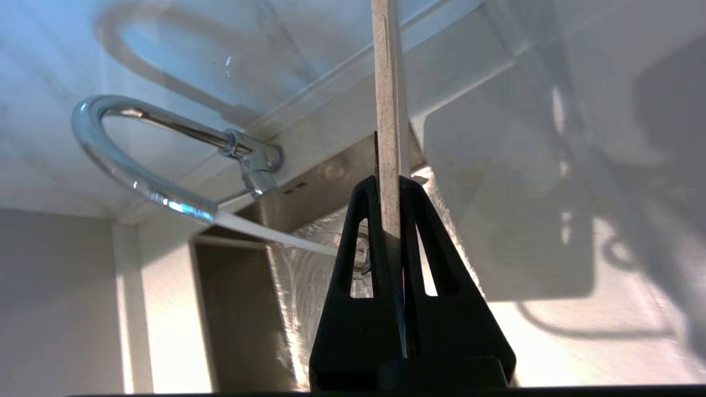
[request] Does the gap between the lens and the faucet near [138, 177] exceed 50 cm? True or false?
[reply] False
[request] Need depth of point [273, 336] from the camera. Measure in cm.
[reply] 85.0
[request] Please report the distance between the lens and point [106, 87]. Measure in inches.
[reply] 17.6
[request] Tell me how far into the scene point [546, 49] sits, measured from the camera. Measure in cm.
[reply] 46.7
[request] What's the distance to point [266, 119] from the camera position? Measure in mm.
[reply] 599
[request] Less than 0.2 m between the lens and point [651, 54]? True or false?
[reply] False
